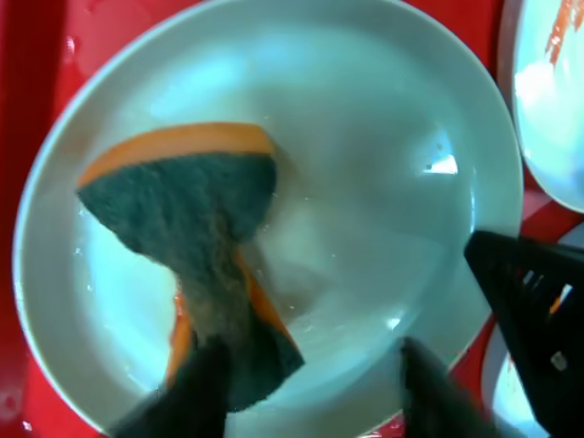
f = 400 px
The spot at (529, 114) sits 16 cm from the camera.
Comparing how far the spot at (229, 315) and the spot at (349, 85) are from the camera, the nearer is the spot at (229, 315).
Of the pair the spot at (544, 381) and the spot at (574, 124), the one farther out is the spot at (574, 124).
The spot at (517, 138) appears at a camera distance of 16 cm.
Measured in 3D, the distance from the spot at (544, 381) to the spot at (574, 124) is 12 cm.
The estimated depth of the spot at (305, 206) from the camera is 15 cm.
